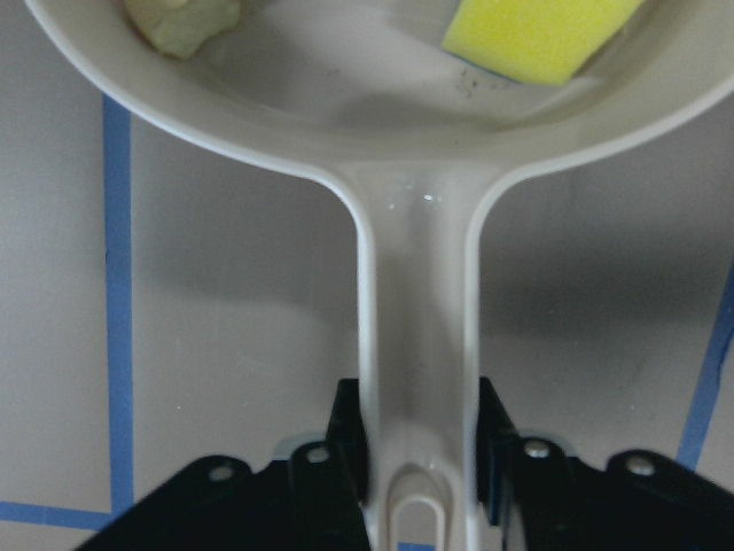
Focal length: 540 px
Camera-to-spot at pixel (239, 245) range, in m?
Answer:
0.203 metres, roughly.
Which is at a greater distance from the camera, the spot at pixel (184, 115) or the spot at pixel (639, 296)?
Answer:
the spot at pixel (639, 296)
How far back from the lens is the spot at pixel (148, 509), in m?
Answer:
Looks like 0.091 metres.
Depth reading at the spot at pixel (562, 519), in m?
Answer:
The camera is 0.091 metres from the spot at pixel (562, 519).
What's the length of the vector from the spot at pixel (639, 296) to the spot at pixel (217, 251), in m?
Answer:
Just about 0.163 metres.
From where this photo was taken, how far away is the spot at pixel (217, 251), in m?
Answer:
Around 0.203 metres.
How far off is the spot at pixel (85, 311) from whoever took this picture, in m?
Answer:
The spot at pixel (85, 311) sits about 0.210 metres away.
